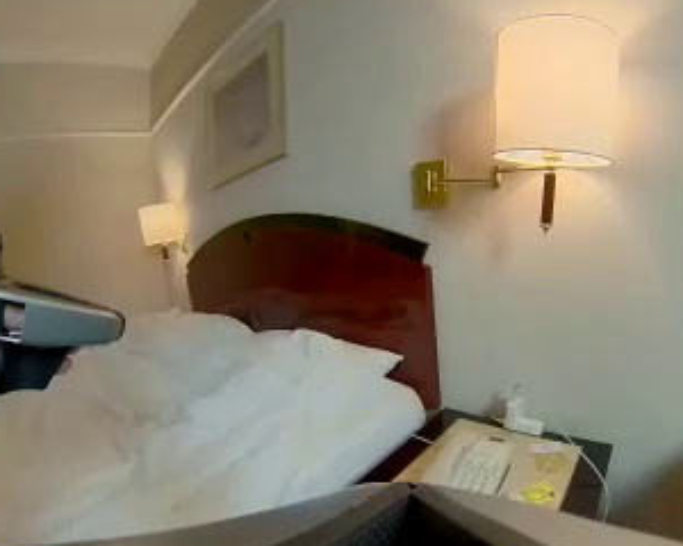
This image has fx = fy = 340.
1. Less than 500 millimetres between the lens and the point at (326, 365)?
No
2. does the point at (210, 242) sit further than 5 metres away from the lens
No
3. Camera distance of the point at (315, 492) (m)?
0.681 metres
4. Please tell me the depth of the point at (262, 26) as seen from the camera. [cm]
147.4 centimetres
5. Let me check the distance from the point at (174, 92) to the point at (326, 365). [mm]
2461 millimetres
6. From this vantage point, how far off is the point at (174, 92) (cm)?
238.0 centimetres
